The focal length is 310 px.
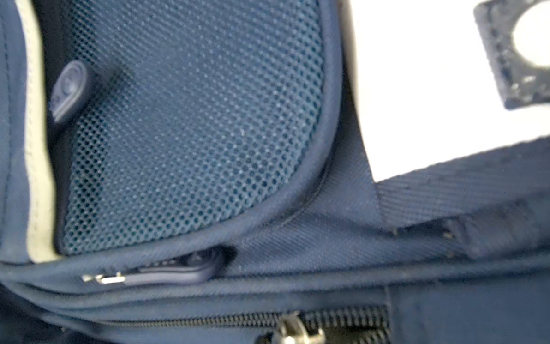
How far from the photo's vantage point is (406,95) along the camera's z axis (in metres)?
0.069

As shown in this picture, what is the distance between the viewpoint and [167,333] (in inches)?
4.27

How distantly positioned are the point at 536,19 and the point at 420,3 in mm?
22

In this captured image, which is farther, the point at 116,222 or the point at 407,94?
the point at 116,222

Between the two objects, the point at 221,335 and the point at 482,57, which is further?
the point at 221,335

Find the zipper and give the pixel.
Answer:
(192, 320)

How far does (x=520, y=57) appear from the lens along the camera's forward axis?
0.061 m

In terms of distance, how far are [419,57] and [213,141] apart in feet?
0.178

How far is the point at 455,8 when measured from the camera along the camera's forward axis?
66 millimetres

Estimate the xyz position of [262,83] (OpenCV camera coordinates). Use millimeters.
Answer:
(-3, -21, 80)

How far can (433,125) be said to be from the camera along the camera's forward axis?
0.067 meters

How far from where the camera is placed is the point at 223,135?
0.274 ft

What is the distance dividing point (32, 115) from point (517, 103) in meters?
0.138

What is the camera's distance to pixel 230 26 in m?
0.085

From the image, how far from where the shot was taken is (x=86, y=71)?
101 millimetres

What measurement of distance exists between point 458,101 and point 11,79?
0.148 m

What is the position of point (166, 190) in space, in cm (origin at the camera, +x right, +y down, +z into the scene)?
(-3.0, 0.5, 8.9)
